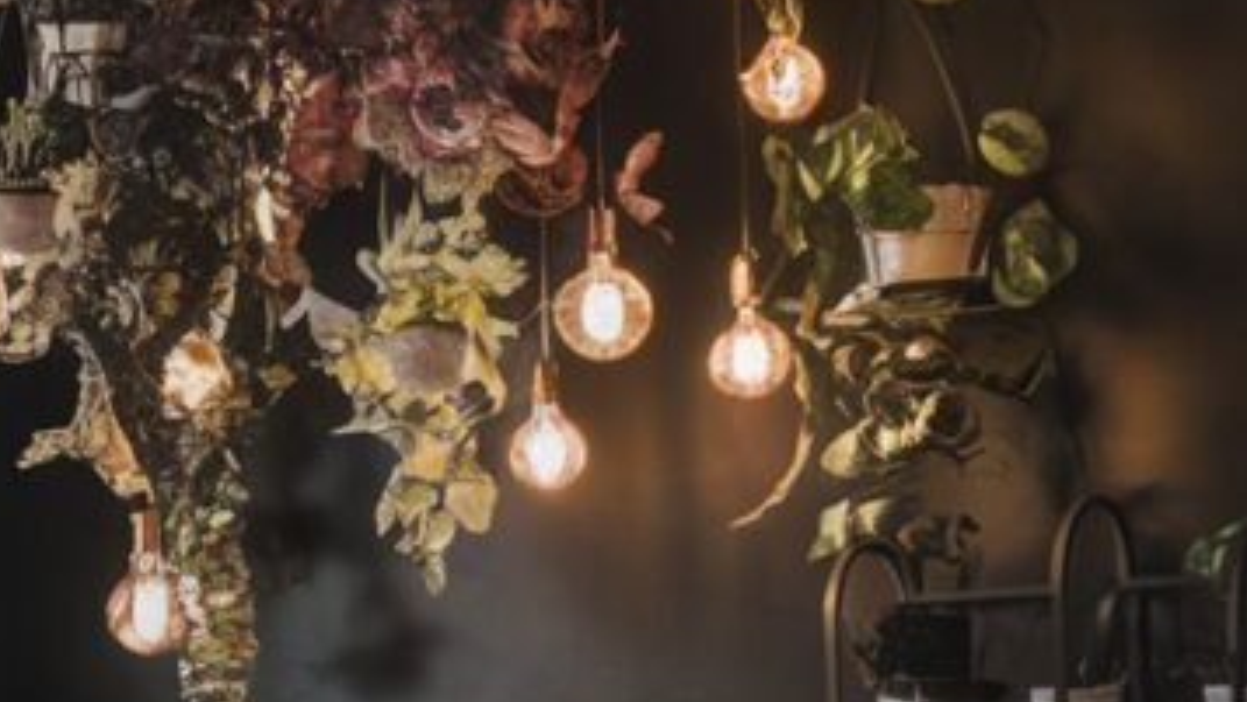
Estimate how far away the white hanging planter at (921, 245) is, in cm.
521.1
